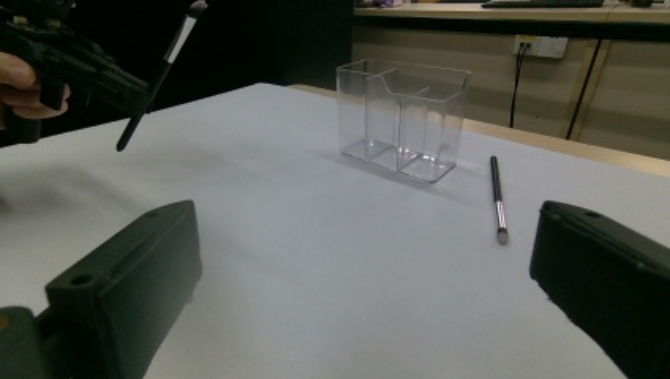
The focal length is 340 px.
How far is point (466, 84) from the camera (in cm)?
32.8
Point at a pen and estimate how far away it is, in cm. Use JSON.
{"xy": [503, 236], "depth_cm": 26.7}
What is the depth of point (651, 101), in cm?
113.3
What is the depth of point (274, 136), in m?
0.474
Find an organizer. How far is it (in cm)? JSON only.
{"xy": [400, 98], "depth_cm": 32.8}
